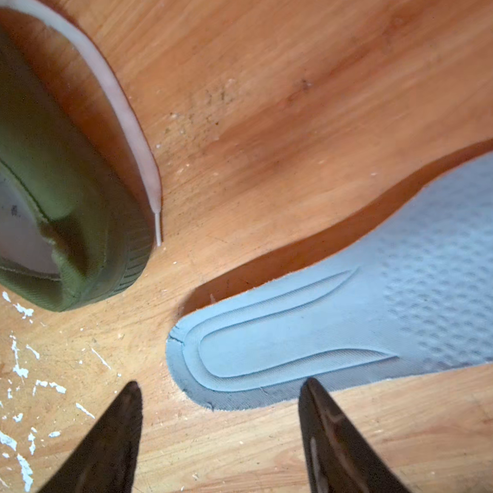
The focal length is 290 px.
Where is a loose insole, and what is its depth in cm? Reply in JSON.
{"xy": [442, 271], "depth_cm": 13.8}
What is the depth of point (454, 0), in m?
0.12
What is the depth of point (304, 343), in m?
0.16
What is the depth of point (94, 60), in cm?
17.3
